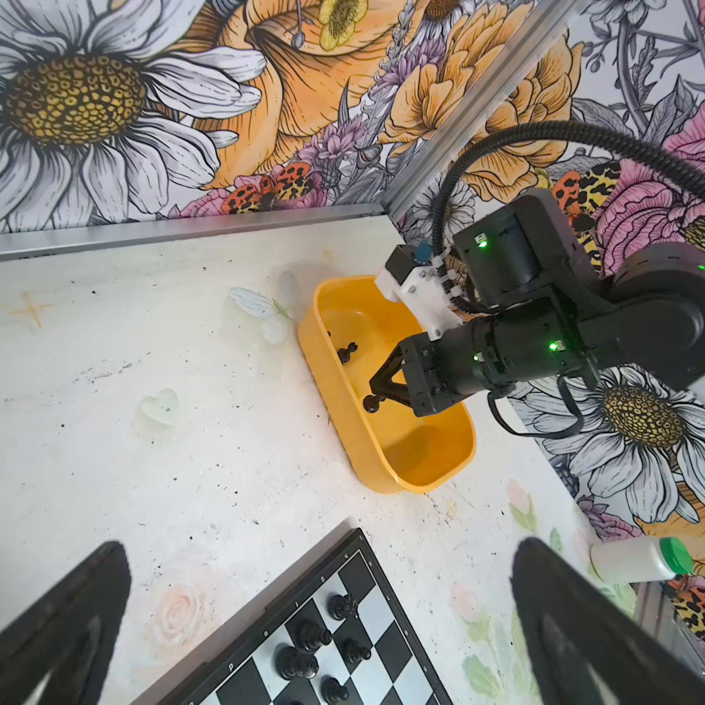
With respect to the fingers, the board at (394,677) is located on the right.
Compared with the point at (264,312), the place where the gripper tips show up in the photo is lower.
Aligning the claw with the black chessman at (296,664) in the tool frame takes 1.9 centimetres to the left and 26.3 centimetres down.
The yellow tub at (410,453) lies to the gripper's right.
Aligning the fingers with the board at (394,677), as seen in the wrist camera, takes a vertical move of 31.5 centimetres down.
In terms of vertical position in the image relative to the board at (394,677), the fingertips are further up.
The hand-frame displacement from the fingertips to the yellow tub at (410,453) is 11.3 centimetres to the right, 25.3 centimetres down and 32.0 centimetres forward.
